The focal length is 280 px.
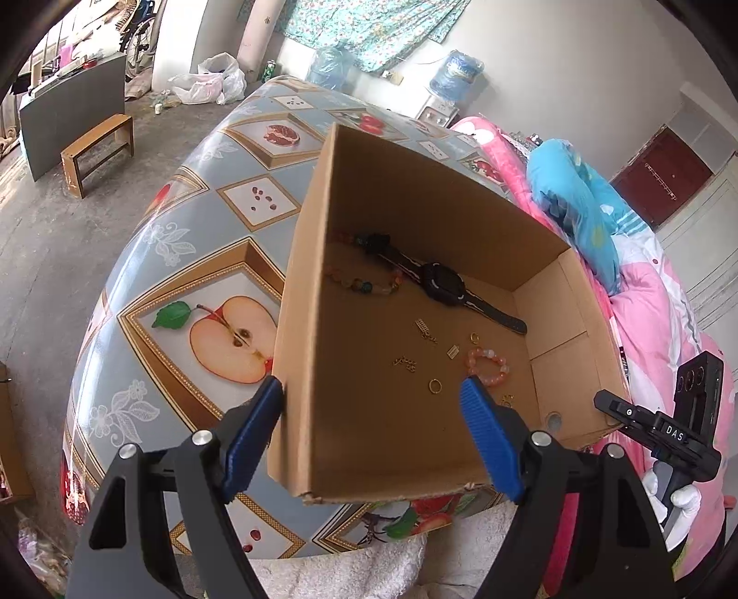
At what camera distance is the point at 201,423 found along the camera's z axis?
145 millimetres

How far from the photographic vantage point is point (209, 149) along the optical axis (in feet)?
0.832

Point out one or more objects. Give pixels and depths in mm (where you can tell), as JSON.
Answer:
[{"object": "mixed-colour bead bracelet", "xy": [365, 286]}, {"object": "blue pillow", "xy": [577, 208], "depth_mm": 450}, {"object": "pink bead bracelet", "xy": [489, 367]}, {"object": "black watch", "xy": [443, 284], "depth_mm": 275}, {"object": "wooden stool", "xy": [97, 148]}, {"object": "table cloth", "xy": [211, 330], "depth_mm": 176}]

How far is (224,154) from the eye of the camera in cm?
25.5

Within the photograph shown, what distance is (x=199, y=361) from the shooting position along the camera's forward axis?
6.39 inches

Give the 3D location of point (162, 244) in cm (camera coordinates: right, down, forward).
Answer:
(-16.9, -5.4, 18.2)

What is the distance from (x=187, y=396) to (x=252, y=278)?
0.104 meters

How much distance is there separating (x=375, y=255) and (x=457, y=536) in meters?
0.290

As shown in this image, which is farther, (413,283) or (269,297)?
(413,283)

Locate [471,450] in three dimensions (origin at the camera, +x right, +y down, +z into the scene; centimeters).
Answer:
(9.0, 12.4, 21.7)

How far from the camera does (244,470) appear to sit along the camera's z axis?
0.066 metres

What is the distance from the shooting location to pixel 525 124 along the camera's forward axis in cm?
162.2

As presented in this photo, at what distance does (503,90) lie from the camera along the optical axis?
4.676ft

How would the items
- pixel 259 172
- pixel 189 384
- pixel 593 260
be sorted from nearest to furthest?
pixel 189 384 < pixel 259 172 < pixel 593 260

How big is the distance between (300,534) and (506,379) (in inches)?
9.62

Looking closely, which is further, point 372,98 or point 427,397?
point 372,98

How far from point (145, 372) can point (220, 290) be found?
8.4cm

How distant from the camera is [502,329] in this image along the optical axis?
1.009ft
